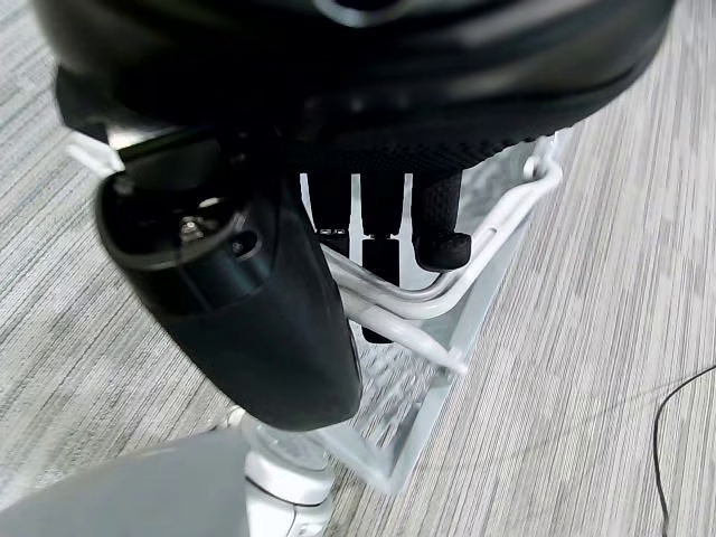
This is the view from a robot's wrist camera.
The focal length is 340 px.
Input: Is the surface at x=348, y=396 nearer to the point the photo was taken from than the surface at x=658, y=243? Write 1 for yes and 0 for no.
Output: 1
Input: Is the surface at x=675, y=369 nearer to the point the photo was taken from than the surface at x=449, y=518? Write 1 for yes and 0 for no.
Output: 0
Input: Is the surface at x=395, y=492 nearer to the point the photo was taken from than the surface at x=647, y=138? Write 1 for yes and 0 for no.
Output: 1
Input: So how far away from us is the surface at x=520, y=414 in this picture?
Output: 0.669 meters
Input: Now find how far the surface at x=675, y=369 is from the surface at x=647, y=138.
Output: 0.695 meters
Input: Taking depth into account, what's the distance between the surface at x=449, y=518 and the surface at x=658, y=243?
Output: 0.878 meters
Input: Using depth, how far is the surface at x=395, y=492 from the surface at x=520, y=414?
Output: 0.291 meters
